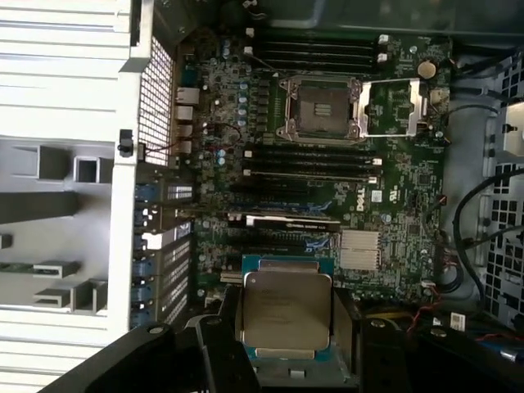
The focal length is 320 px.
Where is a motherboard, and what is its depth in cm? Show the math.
Location: (319, 141)
Edge pixels: (185, 165), (442, 168)
Size in the image = √((442 − 185)² + (168 − 165)²) = 257 px
Physical size ≈ 29.7 cm
Distance from the camera = focal length × physical size / size in the image = 320 × 29.7 / 257 = 37.0 cm
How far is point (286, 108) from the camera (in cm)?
36.7
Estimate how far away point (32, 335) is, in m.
0.419
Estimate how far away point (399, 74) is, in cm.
36.8
